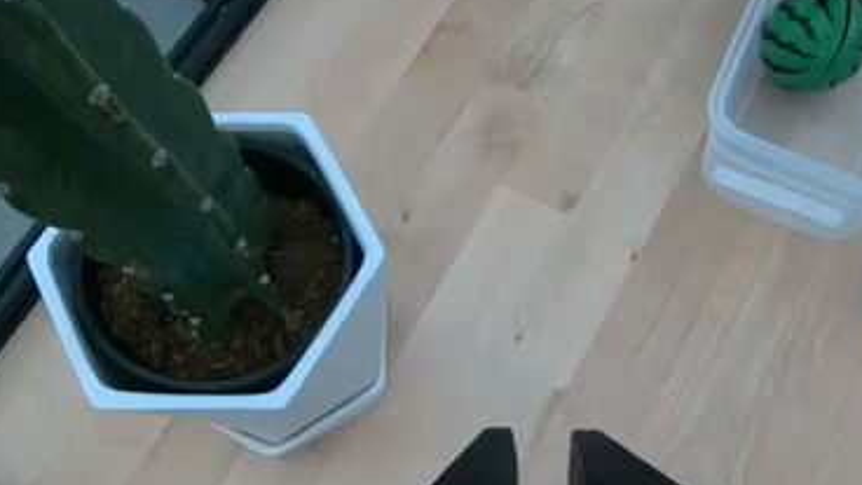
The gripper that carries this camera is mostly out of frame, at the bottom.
Test item: indicate whether the watermelon ball is located left or right of the gripper. Tell me briefly.

Should be right.

which way in the cam pic up or down so the jaws face the watermelon ball
Tell me briefly.

The gripper should go up.

